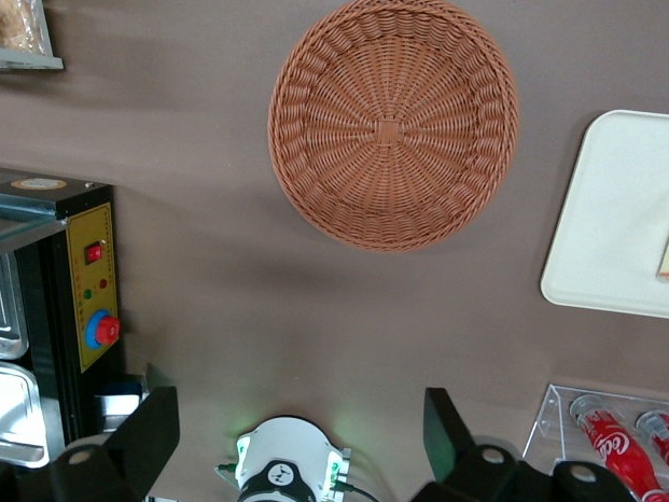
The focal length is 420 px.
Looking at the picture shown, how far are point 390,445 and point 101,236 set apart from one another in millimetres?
572

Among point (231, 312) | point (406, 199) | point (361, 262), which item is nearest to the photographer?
point (406, 199)

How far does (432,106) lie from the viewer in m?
0.52

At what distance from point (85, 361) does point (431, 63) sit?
0.61m

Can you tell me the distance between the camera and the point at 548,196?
55.4 cm

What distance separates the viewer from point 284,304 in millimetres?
644

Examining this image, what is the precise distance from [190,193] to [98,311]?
0.22 m

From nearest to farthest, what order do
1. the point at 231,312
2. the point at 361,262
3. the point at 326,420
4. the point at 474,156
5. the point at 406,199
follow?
the point at 474,156 → the point at 406,199 → the point at 361,262 → the point at 231,312 → the point at 326,420

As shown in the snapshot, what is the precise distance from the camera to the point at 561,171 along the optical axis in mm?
543

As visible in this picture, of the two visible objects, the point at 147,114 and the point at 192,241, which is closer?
the point at 147,114

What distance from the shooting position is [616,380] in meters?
0.64

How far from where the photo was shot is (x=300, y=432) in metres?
0.68

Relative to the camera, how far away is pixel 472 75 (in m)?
0.49

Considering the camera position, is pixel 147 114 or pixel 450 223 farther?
pixel 147 114

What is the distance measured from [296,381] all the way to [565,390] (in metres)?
0.43

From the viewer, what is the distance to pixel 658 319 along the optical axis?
0.60 meters

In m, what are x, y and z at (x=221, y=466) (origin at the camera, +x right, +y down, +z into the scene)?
(-0.208, 0.397, 0.756)

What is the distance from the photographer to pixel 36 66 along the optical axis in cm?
52.4

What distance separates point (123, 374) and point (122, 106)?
0.44 m

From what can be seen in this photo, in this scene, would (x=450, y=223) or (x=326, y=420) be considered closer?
(x=450, y=223)

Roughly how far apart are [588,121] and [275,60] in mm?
399

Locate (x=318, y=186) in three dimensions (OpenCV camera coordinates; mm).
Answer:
(-21, -85, 560)

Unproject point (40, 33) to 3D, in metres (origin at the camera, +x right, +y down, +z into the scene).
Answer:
(-0.362, -0.267, 0.520)
